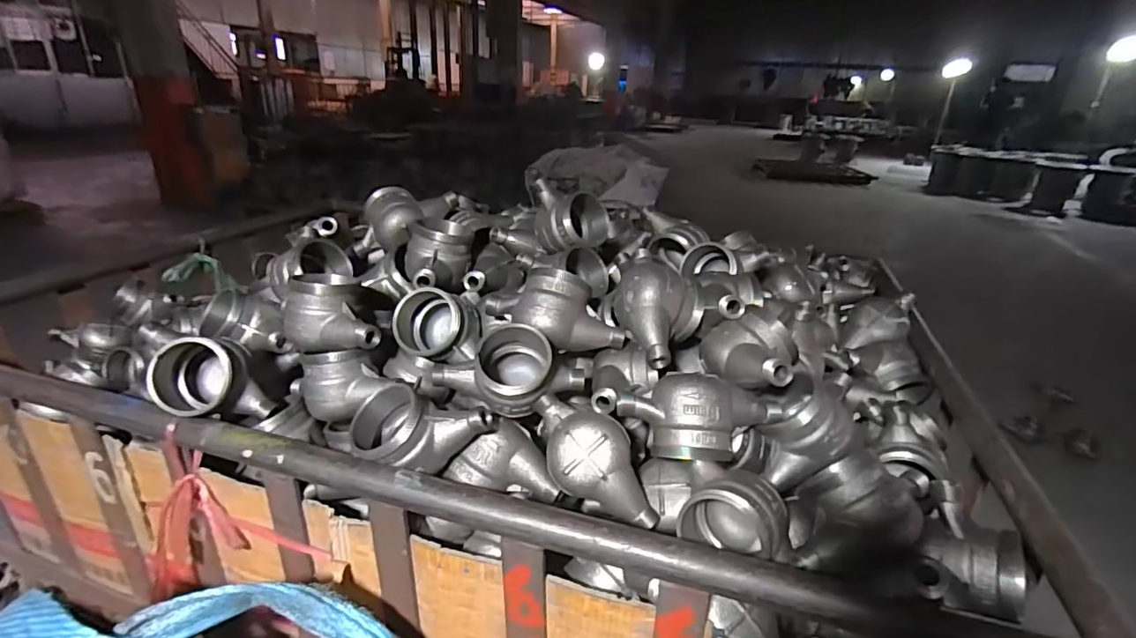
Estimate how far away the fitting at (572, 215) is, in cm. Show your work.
Endpoints: (534, 217), (609, 217)
Actual size ≈ 10.4 cm
Apparent size = 609 - 534 = 75 px
Focal length ≈ 550 px
Depth = focal length · actual size / apparent size = 550 · 10.4 / 75 = 76.3 cm
